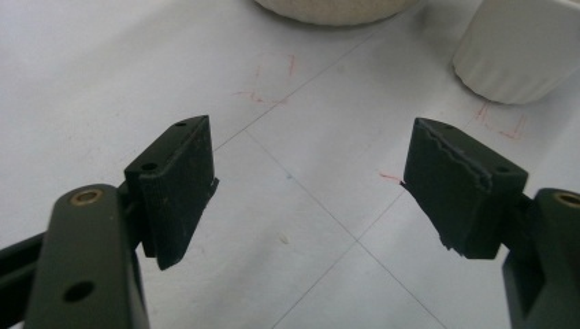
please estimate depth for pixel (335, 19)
202 mm
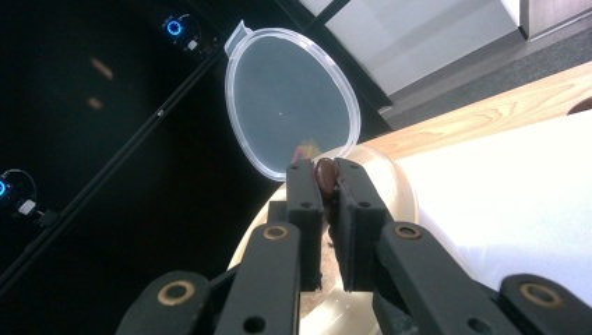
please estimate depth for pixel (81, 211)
1027 mm
